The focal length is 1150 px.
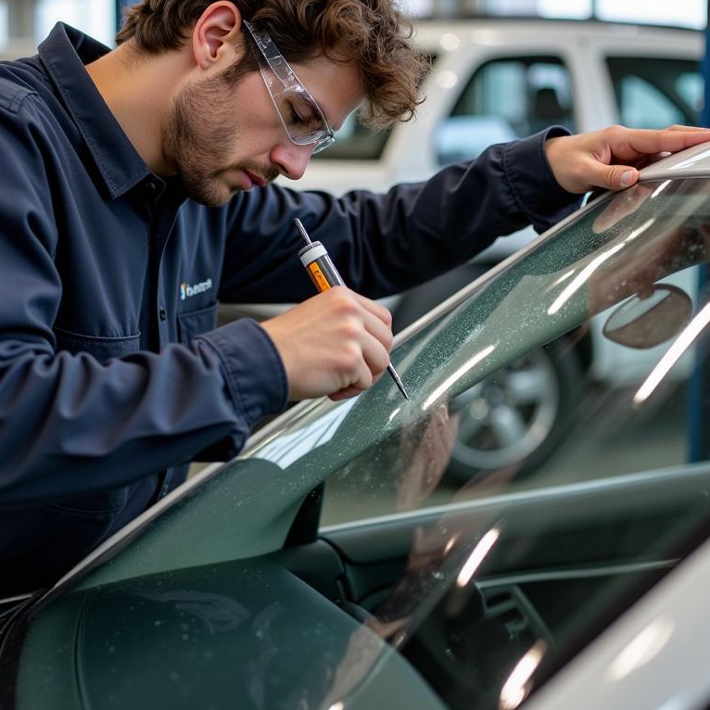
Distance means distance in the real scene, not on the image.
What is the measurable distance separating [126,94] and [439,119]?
2.84 metres

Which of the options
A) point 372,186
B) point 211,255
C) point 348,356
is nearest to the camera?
point 348,356

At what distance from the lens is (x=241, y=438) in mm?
1233

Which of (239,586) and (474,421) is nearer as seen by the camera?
(239,586)

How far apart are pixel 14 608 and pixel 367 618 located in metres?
0.50

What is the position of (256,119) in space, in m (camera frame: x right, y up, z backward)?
(-0.13, 0.32, -1.54)

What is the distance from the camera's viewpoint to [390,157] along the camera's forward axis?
4.25 meters

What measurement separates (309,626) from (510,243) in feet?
10.3

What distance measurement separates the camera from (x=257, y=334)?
4.09 feet

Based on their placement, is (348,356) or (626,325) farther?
(626,325)

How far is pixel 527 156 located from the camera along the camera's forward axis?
73.8 inches

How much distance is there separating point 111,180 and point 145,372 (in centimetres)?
47

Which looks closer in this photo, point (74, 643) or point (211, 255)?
point (74, 643)

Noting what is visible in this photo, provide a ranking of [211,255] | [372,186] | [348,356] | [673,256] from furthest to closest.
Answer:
1. [372,186]
2. [211,255]
3. [673,256]
4. [348,356]

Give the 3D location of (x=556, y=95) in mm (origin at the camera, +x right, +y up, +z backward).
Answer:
(818, 1054, -4662)

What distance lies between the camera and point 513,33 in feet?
15.0

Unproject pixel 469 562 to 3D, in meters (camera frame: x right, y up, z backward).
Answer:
(0.13, -0.23, -1.29)

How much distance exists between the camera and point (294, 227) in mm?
2065

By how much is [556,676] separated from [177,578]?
0.65 meters

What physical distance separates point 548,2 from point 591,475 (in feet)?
30.4

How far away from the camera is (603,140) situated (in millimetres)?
1745

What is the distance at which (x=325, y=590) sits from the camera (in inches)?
55.5

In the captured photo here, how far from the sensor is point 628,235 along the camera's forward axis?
1.51 m
